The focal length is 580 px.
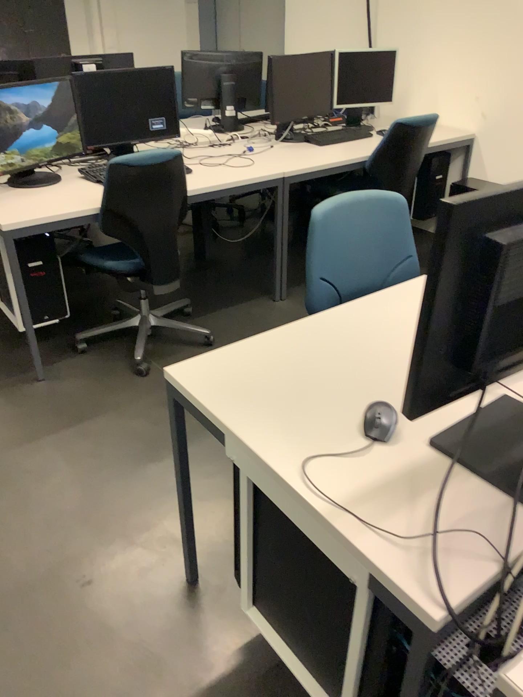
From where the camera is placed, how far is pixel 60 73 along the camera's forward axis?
3.12m

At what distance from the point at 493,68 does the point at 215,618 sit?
3502mm

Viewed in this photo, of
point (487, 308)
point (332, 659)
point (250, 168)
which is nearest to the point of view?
point (487, 308)

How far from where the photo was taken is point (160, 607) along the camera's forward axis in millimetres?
1622

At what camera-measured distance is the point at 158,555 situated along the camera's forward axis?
1768 mm

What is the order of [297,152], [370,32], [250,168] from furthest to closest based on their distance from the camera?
[370,32]
[297,152]
[250,168]

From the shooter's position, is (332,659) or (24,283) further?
(24,283)

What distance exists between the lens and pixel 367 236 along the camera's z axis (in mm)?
1819

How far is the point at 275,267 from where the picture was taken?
3174mm

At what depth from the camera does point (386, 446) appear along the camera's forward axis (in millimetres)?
1109

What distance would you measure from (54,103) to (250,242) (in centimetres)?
170

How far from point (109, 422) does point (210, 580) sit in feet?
2.93

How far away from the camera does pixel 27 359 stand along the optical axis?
2.73 m

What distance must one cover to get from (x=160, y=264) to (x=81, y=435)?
0.82m

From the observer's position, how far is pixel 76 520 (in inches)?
74.6

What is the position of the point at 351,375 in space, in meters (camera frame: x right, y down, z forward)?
(0.21, 0.08, 1.32)

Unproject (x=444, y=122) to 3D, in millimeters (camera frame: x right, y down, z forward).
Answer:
(1242, -1478, 3918)

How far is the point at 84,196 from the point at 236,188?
720 millimetres

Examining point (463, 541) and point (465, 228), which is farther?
point (463, 541)

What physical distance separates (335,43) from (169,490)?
3767mm

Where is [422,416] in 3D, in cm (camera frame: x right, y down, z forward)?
(33, 16, 119)

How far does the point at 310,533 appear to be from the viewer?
101 centimetres

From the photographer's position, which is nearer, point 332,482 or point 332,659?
point 332,482
